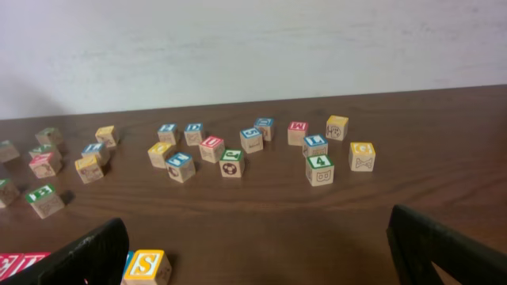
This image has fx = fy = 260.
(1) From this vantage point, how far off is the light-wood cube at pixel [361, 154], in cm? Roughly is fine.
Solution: The depth of the light-wood cube at pixel [361, 154] is 36 cm.
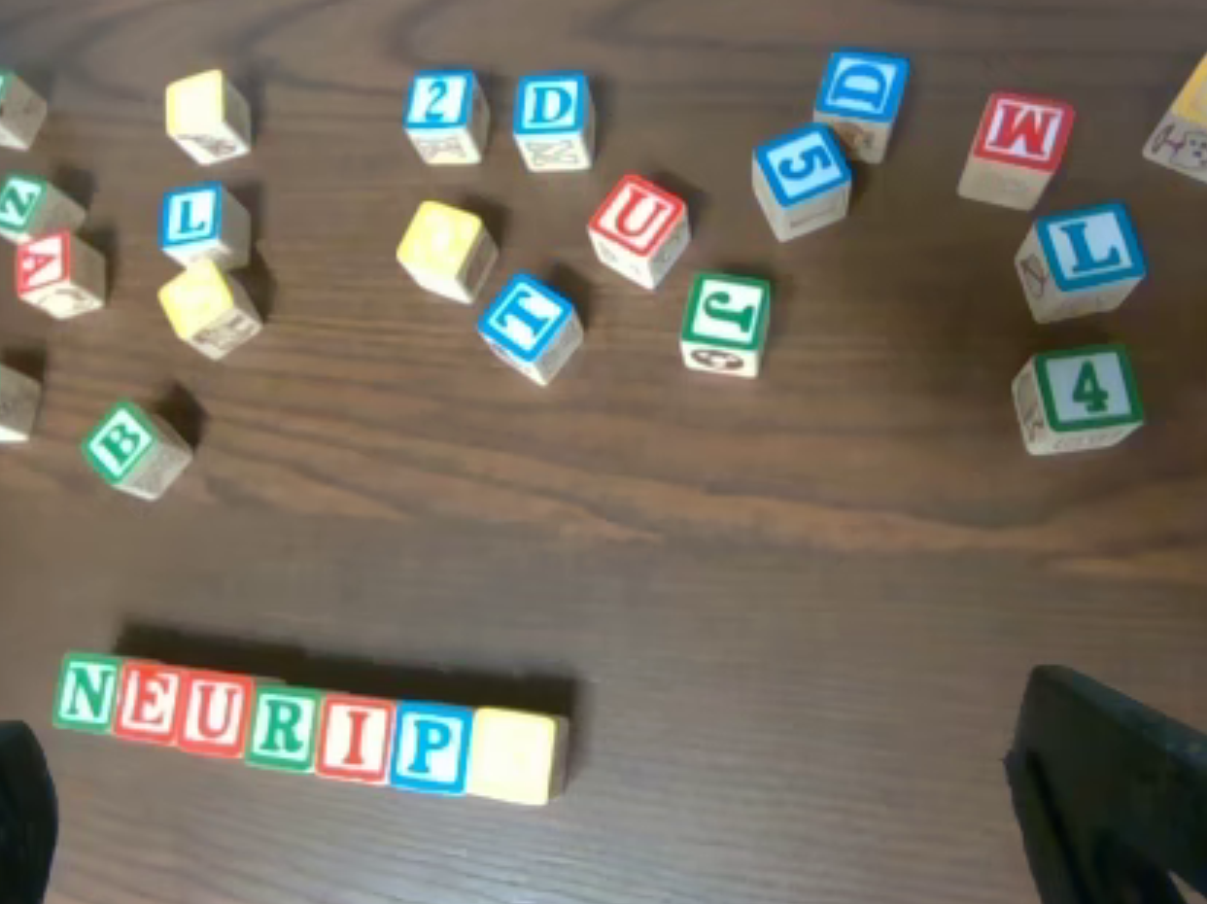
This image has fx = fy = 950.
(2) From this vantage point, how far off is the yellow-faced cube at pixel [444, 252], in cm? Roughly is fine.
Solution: The depth of the yellow-faced cube at pixel [444, 252] is 40 cm.
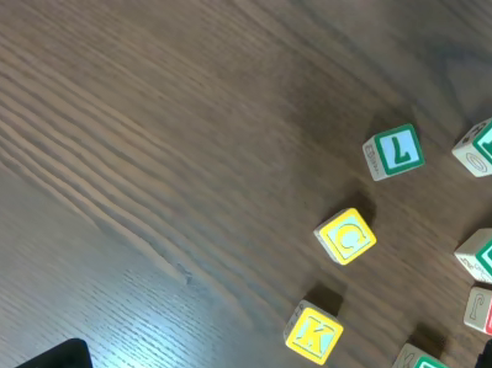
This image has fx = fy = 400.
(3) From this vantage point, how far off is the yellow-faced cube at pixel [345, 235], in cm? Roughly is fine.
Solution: The depth of the yellow-faced cube at pixel [345, 235] is 27 cm.
